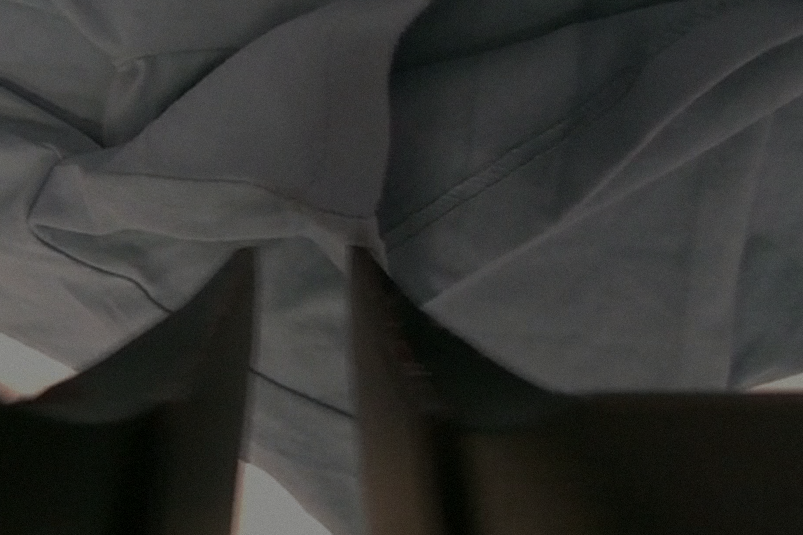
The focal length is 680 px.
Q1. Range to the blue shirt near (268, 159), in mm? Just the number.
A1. 172

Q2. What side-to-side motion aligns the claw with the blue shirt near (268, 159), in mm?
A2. 8 to the left

